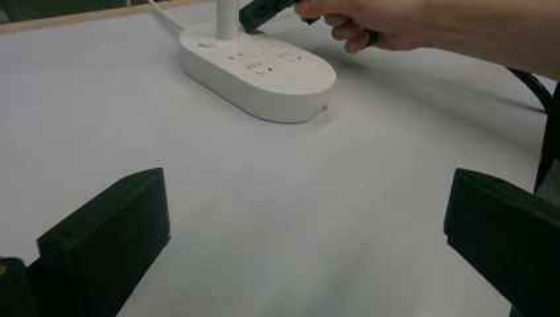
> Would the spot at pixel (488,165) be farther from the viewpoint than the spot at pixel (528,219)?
Yes.
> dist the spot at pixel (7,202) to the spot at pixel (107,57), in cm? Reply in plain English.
Looks like 19.4 cm.
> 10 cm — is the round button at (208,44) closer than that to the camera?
No.
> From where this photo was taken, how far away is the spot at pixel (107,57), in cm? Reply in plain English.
Approximately 30.5 cm.
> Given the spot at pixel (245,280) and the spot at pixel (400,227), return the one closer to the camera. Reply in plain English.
Looks like the spot at pixel (245,280).
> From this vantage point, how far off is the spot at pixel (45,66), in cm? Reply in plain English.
27.9 cm.
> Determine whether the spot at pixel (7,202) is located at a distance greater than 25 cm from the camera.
No.
